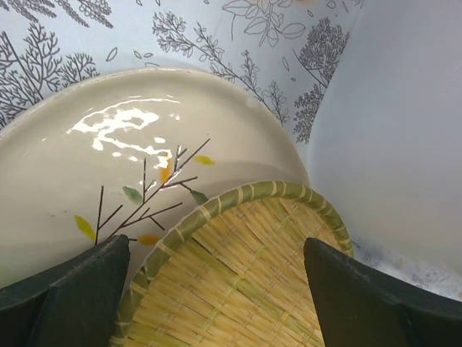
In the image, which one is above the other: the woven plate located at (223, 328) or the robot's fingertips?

The robot's fingertips appear above the woven plate located at (223, 328) in the image.

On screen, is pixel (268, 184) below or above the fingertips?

In the 2D image, pixel (268, 184) is above the fingertips.

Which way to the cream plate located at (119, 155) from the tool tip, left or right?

With the gripper as reference, the cream plate located at (119, 155) sits to the left.

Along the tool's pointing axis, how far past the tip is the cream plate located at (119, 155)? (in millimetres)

Along the tool axis, the cream plate located at (119, 155) sits beyond the tool tip by 26 millimetres.

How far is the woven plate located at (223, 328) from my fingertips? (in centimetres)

Measured from the fingertips, the woven plate located at (223, 328) is 6 centimetres away.

